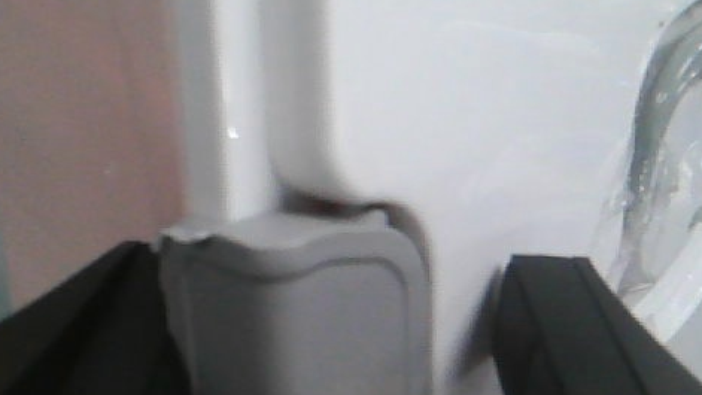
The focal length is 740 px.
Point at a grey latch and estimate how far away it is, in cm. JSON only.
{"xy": [292, 367], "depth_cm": 8.3}
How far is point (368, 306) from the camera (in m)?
0.089
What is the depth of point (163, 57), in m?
0.087
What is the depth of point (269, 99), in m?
0.084
